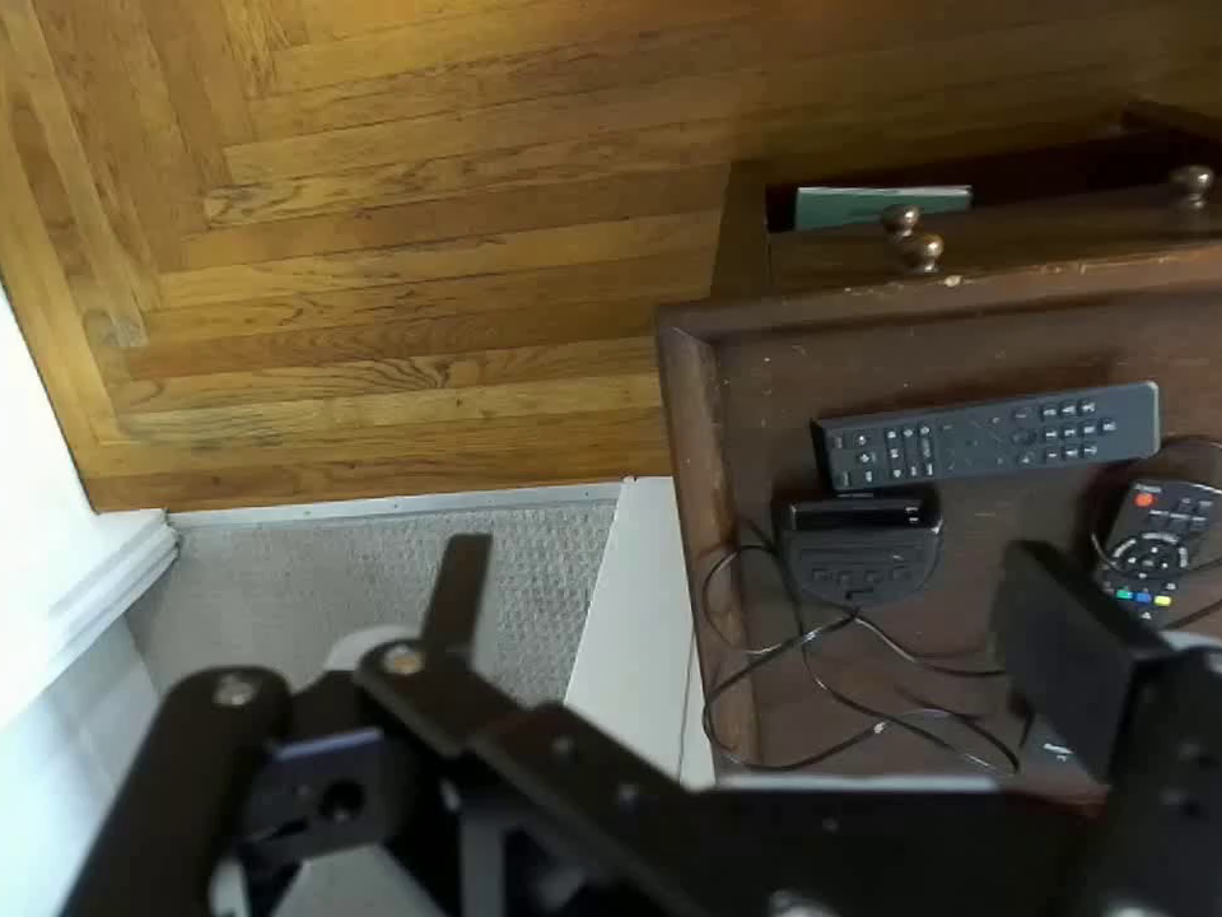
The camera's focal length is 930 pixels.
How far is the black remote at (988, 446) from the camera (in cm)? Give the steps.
Real span ≈ 4.2 cm
Edges: (984, 402), (992, 473)
Span in the image = √((992 - 984)² + (473 - 402)²) = 71 px
Depth = focal length · real span / span in the image = 930 · 4.2 / 71 = 55.0 cm
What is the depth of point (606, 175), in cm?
118.6
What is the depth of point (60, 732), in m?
1.521
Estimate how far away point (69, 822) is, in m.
1.534
